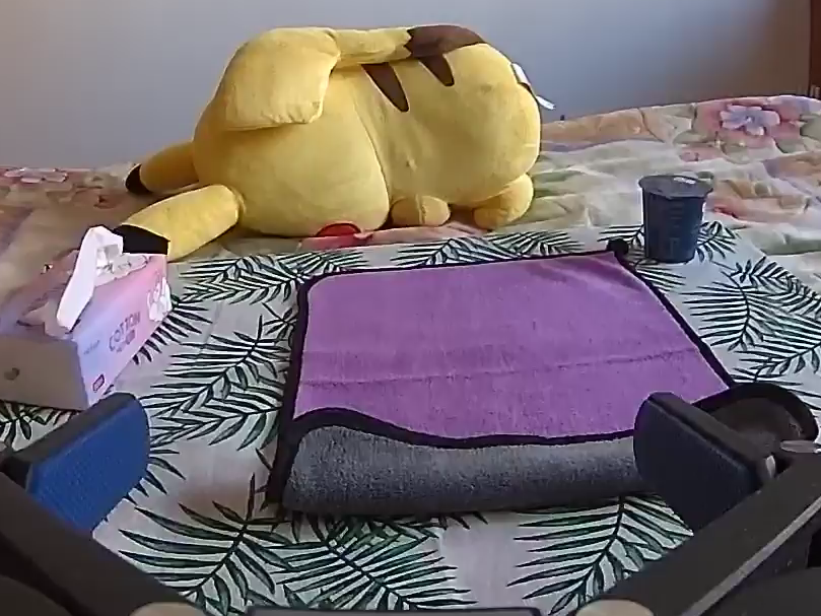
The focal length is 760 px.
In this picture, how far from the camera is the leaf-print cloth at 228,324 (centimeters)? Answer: 58.0 cm
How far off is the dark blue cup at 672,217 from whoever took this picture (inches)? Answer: 25.2 in
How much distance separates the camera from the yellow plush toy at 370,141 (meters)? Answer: 0.804 m
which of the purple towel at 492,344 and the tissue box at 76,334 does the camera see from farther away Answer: The purple towel
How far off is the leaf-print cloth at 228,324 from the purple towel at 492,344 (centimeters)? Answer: 20.6 cm
